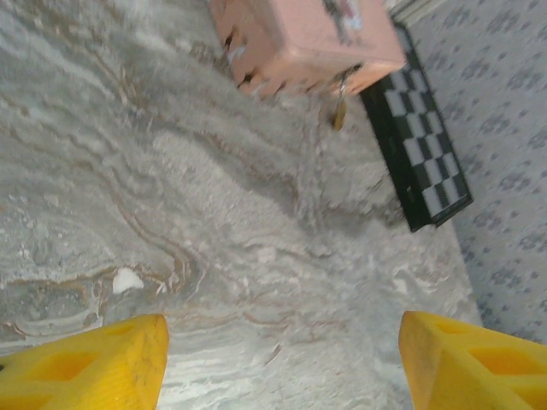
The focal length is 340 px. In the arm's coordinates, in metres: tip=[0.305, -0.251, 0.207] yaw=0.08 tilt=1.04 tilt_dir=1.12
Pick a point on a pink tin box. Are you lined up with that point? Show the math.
Pink tin box: at (293, 46)
Spot straight below the gripper: (105, 338)
Gap right in the picture ≈ 0.091 m
Gap up in the picture ≈ 0.249 m
Picture right, in the arm's axes = (cos(yaw), sin(yaw)) = (cos(0.08), sin(0.08)) = (0.997, 0.080)
Picture up, in the arm's axes = (-sin(yaw), cos(yaw)) = (-0.080, 0.997)
Move = gap right × picture right + gap up × picture up = 0.091 × (0.997, 0.080) + 0.249 × (-0.080, 0.997) = (0.071, 0.256) m
Target = tip + move = (0.305, -0.251) + (0.071, 0.256) = (0.376, 0.005) m
Length of the move = √(0.071² + 0.256²) = 0.266 m
Lined up (within 0.02 m)? 0.266 ≥ 0.02, so no
